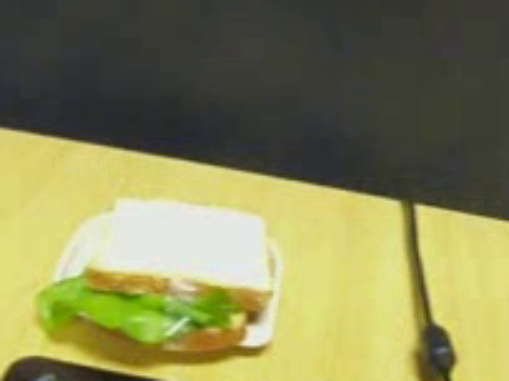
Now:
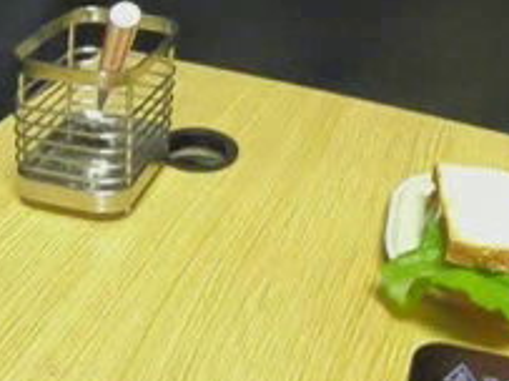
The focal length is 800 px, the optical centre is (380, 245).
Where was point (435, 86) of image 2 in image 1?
[165, 126]
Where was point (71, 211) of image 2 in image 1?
out of view
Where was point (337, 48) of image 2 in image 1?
[75, 94]
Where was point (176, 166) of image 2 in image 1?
out of view
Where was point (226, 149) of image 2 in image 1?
out of view
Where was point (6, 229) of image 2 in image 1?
out of view
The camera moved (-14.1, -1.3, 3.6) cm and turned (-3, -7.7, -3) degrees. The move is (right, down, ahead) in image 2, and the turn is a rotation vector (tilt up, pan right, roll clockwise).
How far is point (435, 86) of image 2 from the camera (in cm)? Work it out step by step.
Match in image 1: (165, 126)
Lens distortion: too large to triangulate
Depth ≈ 68.9 cm
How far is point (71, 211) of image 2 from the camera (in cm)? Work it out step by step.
Match in image 1: out of view, so can't triangulate
Depth ≈ 44.1 cm
